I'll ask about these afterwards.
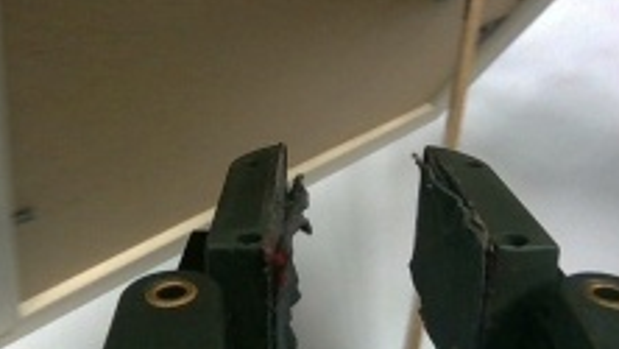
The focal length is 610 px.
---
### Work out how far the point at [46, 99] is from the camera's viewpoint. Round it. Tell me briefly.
About 0.11 metres.

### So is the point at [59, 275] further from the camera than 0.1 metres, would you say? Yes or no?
yes

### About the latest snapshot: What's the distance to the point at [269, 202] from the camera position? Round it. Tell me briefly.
0.09 metres from the camera.

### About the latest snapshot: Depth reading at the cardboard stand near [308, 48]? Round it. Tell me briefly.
About 0.17 metres from the camera.

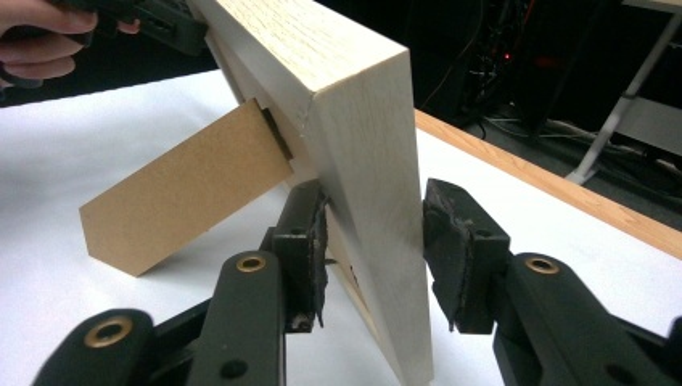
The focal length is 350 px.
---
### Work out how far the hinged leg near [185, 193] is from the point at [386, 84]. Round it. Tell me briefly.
Roughly 0.18 metres in a straight line.

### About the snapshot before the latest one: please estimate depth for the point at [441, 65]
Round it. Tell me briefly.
It's roughly 0.27 metres from the lens.

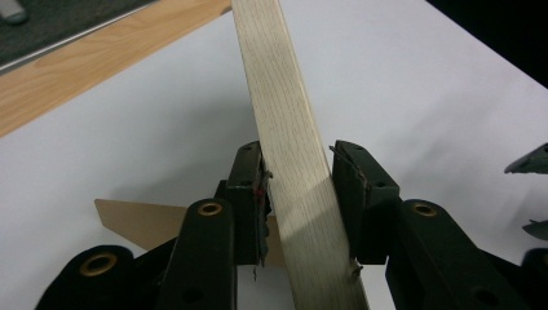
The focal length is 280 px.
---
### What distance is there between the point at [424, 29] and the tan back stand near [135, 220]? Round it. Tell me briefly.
Best guess: 0.45 metres.

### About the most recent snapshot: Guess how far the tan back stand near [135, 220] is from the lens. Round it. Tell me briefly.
That's 0.22 metres.

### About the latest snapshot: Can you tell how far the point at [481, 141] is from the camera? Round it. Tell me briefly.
0.34 metres or so.

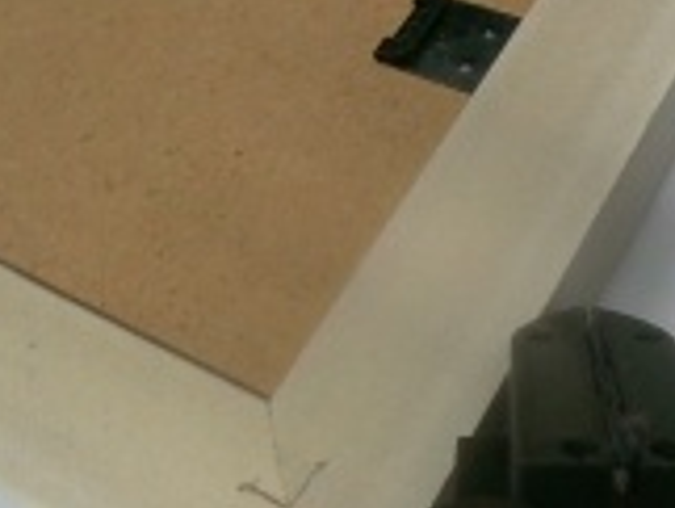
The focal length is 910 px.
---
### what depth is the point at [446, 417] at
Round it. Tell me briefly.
Depth: 0.10 metres.

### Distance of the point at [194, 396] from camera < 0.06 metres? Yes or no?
no

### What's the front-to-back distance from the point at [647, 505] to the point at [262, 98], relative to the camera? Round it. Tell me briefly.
Around 0.08 metres deeper.

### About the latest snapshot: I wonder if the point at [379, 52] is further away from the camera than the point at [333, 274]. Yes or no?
yes

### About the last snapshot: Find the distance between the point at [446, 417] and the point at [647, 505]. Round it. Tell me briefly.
Around 0.03 metres.

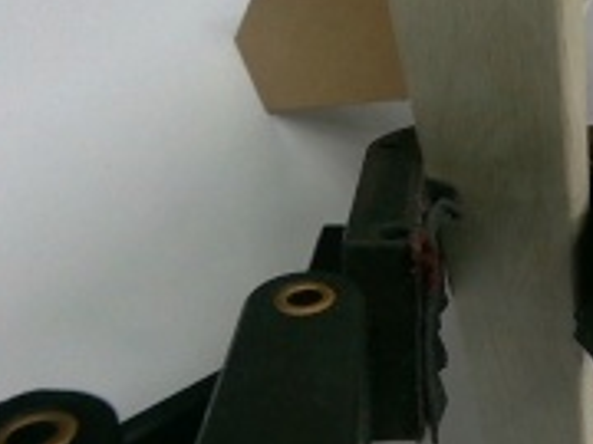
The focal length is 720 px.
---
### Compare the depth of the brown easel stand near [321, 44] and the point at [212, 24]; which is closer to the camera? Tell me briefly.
It looks like the brown easel stand near [321, 44] is nearer.

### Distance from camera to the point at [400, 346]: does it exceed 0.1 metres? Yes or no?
no

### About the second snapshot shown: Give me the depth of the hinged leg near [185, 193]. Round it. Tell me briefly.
0.21 metres or so.

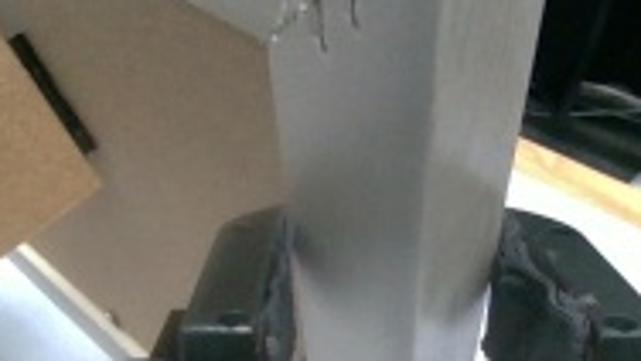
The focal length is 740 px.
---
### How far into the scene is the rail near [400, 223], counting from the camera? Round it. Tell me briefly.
The depth is 0.08 metres.

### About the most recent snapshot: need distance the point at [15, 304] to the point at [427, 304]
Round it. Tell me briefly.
Close to 0.23 metres.

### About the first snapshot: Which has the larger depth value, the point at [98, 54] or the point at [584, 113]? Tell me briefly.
The point at [584, 113] sits farther back.

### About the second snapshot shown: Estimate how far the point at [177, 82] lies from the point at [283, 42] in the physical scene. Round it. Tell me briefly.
Approximately 0.51 metres.

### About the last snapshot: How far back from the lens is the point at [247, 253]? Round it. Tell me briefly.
0.08 metres from the camera.

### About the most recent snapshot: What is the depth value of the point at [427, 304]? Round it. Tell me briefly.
It's 0.09 metres away.

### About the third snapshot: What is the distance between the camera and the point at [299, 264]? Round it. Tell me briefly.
Close to 0.09 metres.

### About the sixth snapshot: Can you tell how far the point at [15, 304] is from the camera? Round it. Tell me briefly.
That's 0.28 metres.

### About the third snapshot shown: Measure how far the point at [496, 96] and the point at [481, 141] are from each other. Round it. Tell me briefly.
I get 0.09 metres.

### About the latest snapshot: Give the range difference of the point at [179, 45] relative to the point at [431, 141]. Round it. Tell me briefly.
The point at [179, 45] is farther by 0.03 metres.

